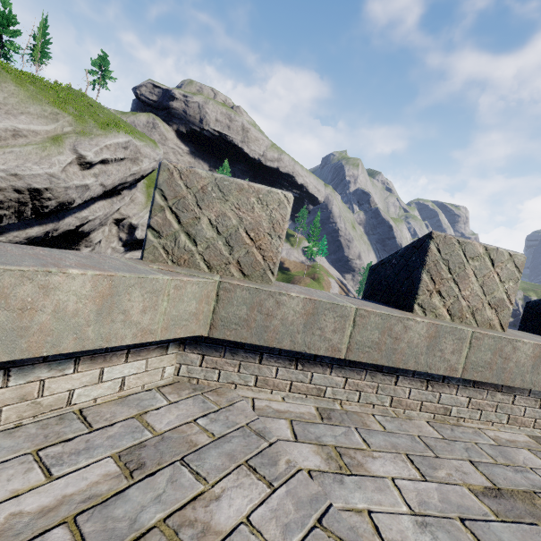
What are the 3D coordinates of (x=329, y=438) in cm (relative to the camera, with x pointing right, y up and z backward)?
(48, -137, -233)

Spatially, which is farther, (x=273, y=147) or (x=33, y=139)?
(x=273, y=147)

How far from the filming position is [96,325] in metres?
1.83

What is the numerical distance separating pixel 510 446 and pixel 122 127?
45.5 metres

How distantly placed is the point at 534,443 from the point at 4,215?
3607 centimetres

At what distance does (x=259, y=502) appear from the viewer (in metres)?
1.64

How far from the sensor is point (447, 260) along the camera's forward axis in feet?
10.8

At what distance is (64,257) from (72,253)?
0.27 metres

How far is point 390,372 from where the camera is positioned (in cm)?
303

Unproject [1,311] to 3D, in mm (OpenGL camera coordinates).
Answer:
(-1349, -206, -1452)

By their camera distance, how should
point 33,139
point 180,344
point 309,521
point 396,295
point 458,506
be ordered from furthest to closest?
point 33,139 → point 396,295 → point 180,344 → point 458,506 → point 309,521

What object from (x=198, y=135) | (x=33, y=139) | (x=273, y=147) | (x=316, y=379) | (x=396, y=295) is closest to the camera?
(x=316, y=379)

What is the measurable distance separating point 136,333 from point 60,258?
71 cm

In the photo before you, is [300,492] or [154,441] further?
[154,441]

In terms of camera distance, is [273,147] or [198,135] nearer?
[198,135]

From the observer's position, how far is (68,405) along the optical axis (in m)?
2.03

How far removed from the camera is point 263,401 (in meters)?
2.72

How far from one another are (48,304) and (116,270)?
459 mm

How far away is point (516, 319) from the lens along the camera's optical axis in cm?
7681

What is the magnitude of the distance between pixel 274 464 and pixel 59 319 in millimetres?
1624

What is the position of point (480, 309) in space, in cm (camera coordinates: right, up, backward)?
(253, -47, -341)

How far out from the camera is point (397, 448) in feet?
7.91

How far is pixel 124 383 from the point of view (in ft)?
7.70
